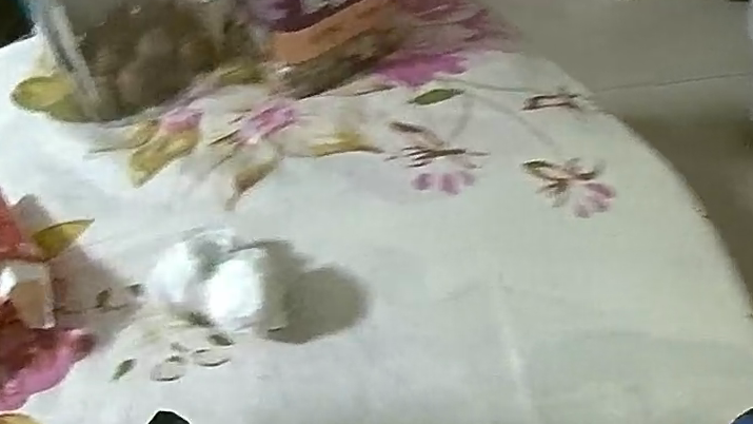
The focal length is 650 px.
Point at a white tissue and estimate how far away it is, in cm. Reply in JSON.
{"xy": [245, 289], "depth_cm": 23.9}
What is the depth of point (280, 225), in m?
0.298
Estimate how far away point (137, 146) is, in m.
0.331
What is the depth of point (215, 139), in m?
0.336
